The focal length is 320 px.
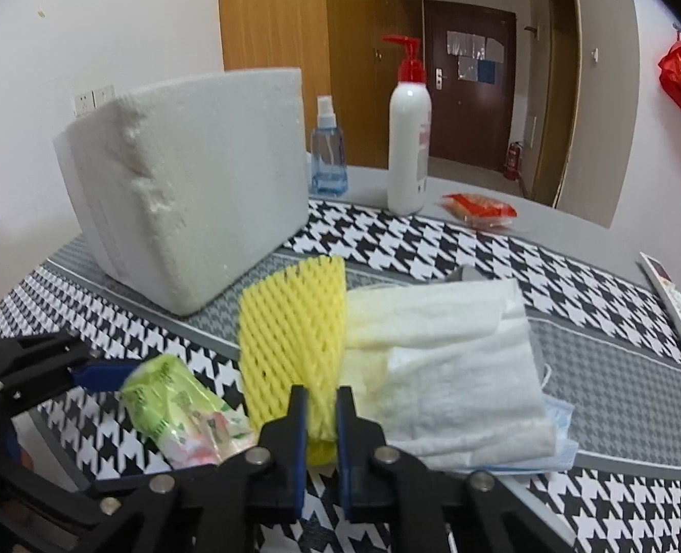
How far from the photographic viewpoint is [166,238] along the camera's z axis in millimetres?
170

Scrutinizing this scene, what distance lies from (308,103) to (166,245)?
1363 millimetres

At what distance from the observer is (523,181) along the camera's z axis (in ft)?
8.852

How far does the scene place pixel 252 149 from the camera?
215mm

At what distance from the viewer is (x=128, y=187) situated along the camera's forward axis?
0.486ft

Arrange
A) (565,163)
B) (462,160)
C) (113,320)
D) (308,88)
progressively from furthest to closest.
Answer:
(462,160), (565,163), (308,88), (113,320)

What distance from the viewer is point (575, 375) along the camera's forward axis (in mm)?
159

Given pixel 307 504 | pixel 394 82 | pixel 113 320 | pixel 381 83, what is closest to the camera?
pixel 307 504

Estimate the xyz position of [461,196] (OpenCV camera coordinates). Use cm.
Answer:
(14.2, -9.7, 34.3)

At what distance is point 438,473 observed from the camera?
0.069 metres

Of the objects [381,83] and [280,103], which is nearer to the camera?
[280,103]

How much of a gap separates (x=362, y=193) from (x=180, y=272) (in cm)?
26.8

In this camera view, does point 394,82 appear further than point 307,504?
Yes

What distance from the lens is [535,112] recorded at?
232.0cm

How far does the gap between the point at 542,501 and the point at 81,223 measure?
40.7 centimetres

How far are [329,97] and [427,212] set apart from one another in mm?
179

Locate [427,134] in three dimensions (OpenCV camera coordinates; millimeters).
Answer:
(92, -151, 298)

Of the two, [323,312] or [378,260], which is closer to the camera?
[323,312]

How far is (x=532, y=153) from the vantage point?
2.417 meters

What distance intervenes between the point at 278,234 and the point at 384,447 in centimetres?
22.7

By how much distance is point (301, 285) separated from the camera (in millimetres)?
166

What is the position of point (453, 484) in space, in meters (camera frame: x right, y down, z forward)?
(0.031, 0.053, 0.065)

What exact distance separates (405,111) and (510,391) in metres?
0.276
